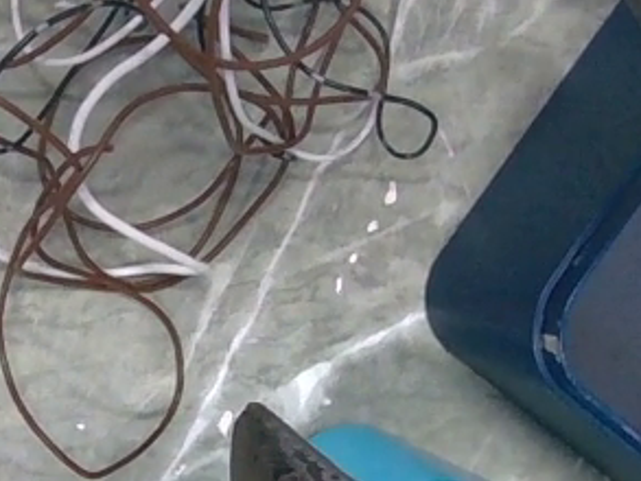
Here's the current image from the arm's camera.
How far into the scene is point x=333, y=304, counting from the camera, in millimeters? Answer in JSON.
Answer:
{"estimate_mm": 286}
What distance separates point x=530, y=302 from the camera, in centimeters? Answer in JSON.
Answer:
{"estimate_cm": 25.3}
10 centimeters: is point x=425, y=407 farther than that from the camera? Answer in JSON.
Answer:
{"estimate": true}
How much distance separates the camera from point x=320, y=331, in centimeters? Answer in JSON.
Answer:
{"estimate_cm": 28.5}
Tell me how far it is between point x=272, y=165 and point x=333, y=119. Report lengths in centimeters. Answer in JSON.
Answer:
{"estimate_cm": 2.2}
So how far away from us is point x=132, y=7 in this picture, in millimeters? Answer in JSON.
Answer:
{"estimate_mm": 252}
